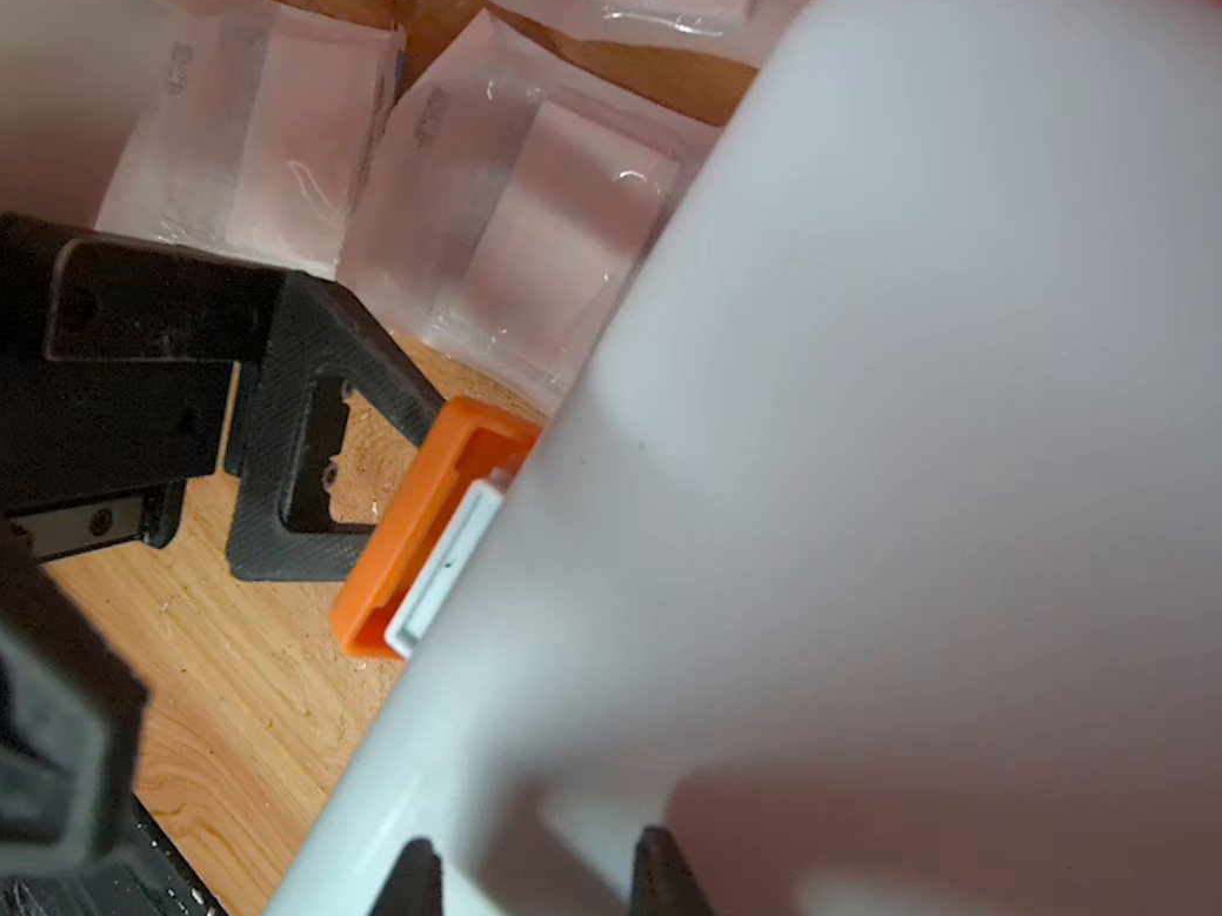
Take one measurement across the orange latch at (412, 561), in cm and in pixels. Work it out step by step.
True size: about 4.5 cm
Edge pixels: (358, 658), (499, 407)
Apparent size = sqrt((499 - 358)^2 + (658 - 407)^2) = 288 px
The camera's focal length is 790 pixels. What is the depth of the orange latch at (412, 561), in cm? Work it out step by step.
Depth = focal length * true size / apparent size = 790 * 4.5 / 288 = 12.3 cm
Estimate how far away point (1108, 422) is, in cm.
8.1
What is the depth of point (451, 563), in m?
0.12
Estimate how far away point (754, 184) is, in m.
0.09
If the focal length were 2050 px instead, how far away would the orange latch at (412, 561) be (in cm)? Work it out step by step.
Depth = focal length * true size / apparent size = 2050 * 4.5 / 288 = 32.0 cm
